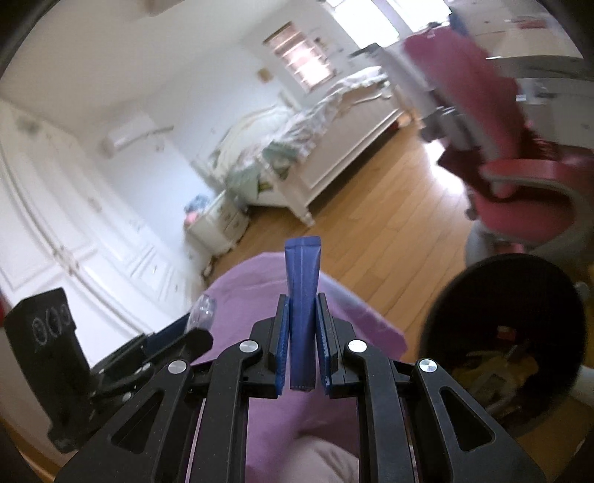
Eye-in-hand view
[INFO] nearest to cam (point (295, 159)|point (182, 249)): point (295, 159)
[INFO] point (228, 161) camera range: 339 cm
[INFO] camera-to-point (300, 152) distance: 167 cm
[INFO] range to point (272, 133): 353 cm
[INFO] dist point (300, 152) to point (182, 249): 200 cm
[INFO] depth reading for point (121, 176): 222 cm
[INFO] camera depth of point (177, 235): 274 cm
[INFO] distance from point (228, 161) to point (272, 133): 88 cm
